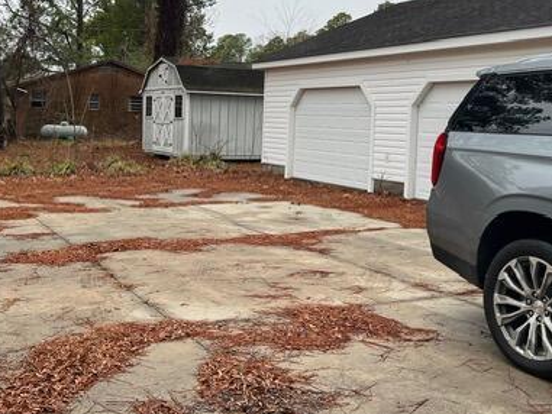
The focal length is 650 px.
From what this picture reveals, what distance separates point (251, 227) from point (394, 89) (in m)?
4.84

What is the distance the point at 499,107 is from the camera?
160 inches

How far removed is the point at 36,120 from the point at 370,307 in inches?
1284

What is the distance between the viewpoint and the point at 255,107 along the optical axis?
19251mm

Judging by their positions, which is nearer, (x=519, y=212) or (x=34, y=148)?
(x=519, y=212)

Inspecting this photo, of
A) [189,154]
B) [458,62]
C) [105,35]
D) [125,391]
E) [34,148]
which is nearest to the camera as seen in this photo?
[125,391]

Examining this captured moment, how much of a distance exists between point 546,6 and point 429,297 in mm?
6735

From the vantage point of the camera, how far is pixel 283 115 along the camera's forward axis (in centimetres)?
1519

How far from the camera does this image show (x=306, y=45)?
49.1ft

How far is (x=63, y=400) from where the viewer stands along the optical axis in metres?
3.09

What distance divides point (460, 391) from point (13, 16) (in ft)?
84.3

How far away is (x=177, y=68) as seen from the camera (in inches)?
723

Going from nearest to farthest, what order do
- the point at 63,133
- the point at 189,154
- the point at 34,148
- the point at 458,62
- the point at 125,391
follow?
the point at 125,391 → the point at 458,62 → the point at 189,154 → the point at 34,148 → the point at 63,133

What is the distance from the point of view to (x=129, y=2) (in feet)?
115

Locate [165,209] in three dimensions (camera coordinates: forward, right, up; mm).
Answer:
(9970, -1701, -32)

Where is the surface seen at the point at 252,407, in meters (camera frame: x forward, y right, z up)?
(3.14, -0.11, -0.94)

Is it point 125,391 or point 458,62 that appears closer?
point 125,391

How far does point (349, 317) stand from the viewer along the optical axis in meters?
4.59

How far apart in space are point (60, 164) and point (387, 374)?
1309 cm

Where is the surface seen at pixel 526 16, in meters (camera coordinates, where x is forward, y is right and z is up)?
(9.89, 3.71, 2.84)

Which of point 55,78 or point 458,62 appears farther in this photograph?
point 55,78

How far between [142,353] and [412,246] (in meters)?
4.40

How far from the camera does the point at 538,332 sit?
3687 mm
